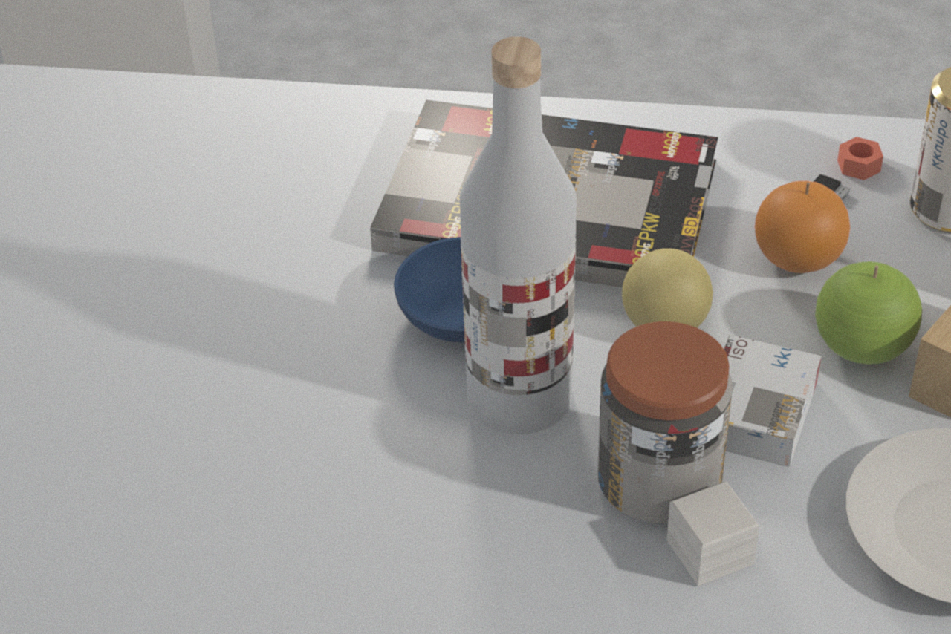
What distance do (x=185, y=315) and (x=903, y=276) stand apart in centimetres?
53.4

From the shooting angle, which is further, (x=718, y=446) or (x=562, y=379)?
(x=562, y=379)

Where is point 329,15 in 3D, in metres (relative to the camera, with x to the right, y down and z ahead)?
(-0.276, -0.571, 3.300)

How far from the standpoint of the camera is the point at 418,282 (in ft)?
4.371

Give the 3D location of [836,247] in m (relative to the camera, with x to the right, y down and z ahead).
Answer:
(0.272, -0.052, 1.314)

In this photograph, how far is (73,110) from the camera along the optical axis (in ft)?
5.003

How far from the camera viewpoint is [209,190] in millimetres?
1440

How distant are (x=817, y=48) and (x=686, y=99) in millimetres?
291

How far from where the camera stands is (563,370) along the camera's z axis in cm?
121.2

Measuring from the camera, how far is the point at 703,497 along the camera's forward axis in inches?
44.63

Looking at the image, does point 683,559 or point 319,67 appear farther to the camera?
point 319,67

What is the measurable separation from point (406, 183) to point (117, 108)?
295 mm

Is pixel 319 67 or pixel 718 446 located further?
pixel 319 67

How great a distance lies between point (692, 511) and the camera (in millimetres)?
1125

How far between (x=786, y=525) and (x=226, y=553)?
1.230ft

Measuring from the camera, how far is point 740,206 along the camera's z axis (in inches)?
55.48

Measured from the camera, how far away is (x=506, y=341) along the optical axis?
46.18 inches
